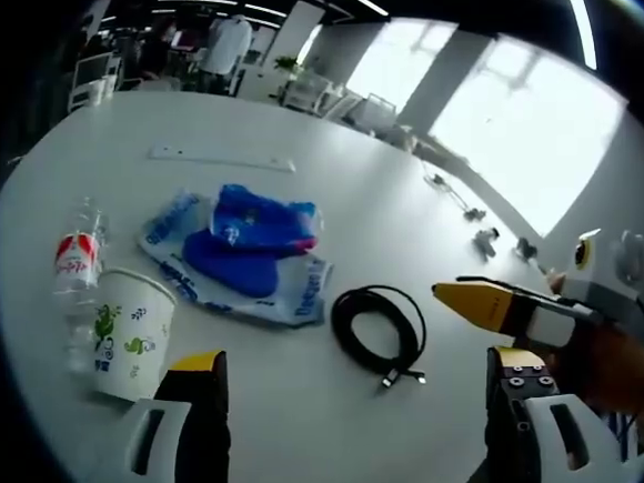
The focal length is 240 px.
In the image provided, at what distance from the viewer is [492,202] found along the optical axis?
181.2 cm

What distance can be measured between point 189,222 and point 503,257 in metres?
0.97

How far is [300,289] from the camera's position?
0.24m

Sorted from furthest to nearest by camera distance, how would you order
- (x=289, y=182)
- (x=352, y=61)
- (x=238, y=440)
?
1. (x=352, y=61)
2. (x=289, y=182)
3. (x=238, y=440)

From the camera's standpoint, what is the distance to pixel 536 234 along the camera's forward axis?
1441 mm

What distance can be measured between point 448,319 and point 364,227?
21.1 cm

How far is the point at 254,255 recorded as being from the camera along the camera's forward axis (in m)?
0.25

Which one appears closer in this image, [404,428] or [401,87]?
[404,428]

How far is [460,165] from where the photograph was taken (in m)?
2.07

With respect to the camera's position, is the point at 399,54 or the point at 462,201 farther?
the point at 399,54

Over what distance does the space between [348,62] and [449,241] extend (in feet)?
15.67

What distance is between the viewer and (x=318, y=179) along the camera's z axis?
481 mm

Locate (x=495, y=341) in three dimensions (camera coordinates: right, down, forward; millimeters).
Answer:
(313, 182, 316)

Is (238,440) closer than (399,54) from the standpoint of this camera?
Yes

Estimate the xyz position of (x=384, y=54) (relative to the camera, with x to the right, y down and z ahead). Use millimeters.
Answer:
(913, -3145, 2929)

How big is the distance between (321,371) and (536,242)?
89.25 inches

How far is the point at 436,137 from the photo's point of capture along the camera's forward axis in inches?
91.87

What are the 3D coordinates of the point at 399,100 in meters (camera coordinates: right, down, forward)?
(1.027, -2.029, 2.797)

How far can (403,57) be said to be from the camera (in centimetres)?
262.7

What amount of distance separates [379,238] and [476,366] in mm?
271

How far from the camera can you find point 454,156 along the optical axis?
211.3 cm

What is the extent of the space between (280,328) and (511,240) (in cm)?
140.0

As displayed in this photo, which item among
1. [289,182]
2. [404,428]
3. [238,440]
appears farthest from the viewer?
[289,182]
